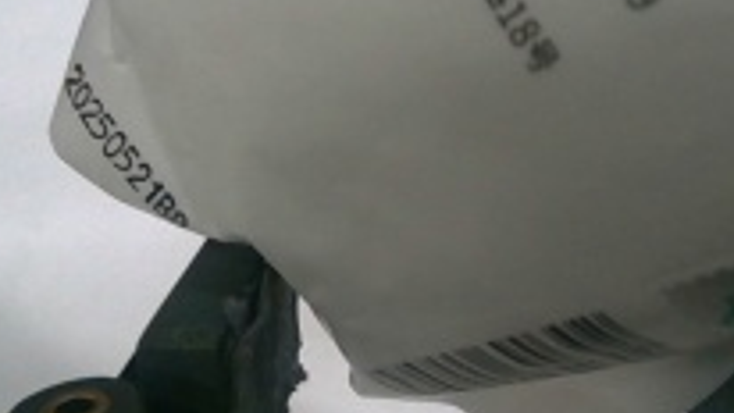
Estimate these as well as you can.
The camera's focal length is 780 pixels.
[INFO] which farther the spot at pixel (233,325) or the pouch at pixel (657,62): spot at pixel (233,325)
[INFO] the pouch at pixel (657,62) ↔ the spot at pixel (233,325) distance (cm): 4.6
[INFO] Euclidean distance the spot at pixel (293,1) to the spot at pixel (5,268) (cm): 16.6
[INFO] the spot at pixel (5,268)/the spot at pixel (293,1) farther from lens: spot at pixel (5,268)
[INFO] depth of the spot at pixel (65,12) (cm): 33.0
